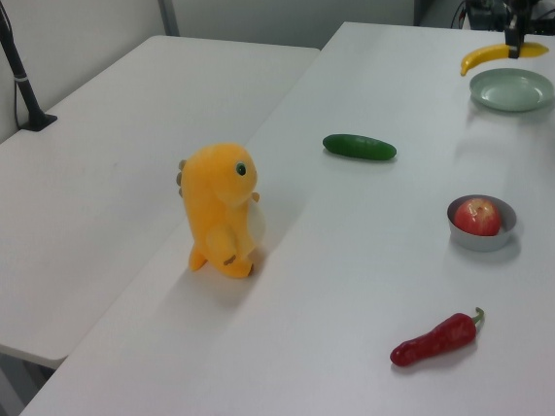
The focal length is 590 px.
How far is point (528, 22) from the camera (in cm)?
130.3
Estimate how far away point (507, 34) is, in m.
1.266
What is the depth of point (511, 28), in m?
1.249
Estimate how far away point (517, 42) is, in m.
1.277
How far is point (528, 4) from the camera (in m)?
1.233
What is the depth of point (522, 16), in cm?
125.9
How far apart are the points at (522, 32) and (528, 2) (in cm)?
7.4
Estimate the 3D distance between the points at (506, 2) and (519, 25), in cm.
5.9
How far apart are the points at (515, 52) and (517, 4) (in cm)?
12.0
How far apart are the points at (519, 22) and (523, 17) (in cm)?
1.9
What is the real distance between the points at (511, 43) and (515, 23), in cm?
5.1
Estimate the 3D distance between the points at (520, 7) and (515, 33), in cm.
5.3
